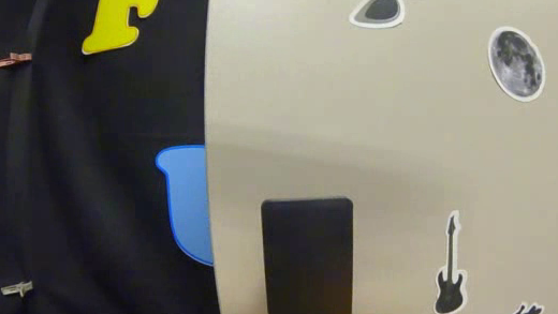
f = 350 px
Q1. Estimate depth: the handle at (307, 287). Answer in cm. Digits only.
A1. 12.3

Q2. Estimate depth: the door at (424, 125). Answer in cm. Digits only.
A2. 16.0

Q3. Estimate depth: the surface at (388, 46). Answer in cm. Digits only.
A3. 15.7

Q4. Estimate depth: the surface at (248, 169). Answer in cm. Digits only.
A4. 16.6

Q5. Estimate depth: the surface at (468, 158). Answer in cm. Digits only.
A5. 16.0

